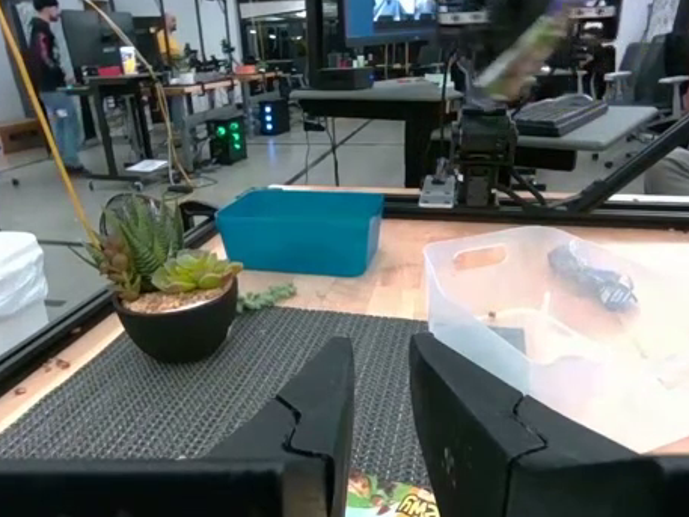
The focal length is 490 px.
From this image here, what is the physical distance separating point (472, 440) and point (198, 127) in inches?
182.33

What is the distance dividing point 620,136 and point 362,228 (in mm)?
726

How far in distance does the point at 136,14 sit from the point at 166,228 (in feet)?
15.393

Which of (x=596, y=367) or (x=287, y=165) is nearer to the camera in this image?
(x=596, y=367)

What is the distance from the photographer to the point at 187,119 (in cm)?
416.8

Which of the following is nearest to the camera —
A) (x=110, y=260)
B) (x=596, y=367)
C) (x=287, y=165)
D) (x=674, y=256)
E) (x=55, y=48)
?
(x=596, y=367)

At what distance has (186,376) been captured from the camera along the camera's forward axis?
389mm

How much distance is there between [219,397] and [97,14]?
414.6 cm

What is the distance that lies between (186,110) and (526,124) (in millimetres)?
3757

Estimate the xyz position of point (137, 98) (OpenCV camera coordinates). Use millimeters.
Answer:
(-1643, -1268, 3829)

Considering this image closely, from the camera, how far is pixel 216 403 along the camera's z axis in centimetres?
35.6

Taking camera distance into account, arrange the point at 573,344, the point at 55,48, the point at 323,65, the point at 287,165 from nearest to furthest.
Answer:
the point at 573,344 < the point at 323,65 < the point at 55,48 < the point at 287,165

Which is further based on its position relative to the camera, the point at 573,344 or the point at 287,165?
the point at 287,165

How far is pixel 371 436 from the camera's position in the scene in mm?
322

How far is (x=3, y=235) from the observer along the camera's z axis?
1444 mm

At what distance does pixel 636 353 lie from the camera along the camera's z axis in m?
0.403

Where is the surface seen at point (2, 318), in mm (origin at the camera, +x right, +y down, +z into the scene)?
(-944, 166, 1306)

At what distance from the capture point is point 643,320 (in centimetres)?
39.0

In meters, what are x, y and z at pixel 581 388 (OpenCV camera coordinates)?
(0.134, 0.074, 0.279)

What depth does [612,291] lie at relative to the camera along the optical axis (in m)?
0.411

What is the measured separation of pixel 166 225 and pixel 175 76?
416.1 cm

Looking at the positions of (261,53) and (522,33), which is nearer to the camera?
(522,33)

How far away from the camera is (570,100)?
126.4cm
